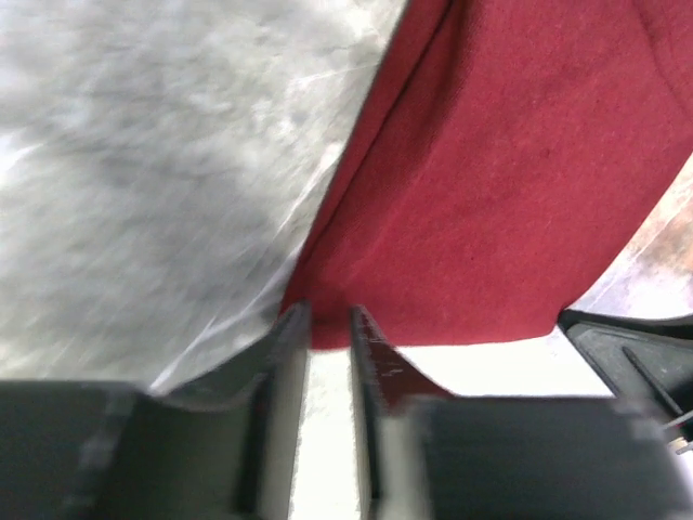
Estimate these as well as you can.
Input: Find the real distance, not the image one, between pixel (452, 73) and pixel (504, 333).
1) 17.4 cm
2) 38.0 cm
3) 83.0 cm
4) 8.0 cm
Output: 1
Input: Find the real distance, not the image one, between pixel (326, 219) and pixel (662, 190).
1) 25.6 cm
2) 37.1 cm
Output: 1
Input: Find the real distance, not the image one, between pixel (212, 270) and pixel (597, 86).
1) 29.6 cm
2) 18.2 cm
3) 48.0 cm
Output: 2
Input: Camera-to-pixel (597, 86) range?
1) 5.5 cm
2) 3.0 cm
3) 18.7 cm
4) 10.1 cm
Output: 3
Input: Pixel (326, 219) or pixel (658, 314): which one is nearer the camera?
1) pixel (326, 219)
2) pixel (658, 314)
Output: 1
Input: What's the camera depth reading for pixel (212, 270)?
1) 19.8 cm
2) 13.1 cm
3) 8.7 cm
4) 5.8 cm
Output: 2
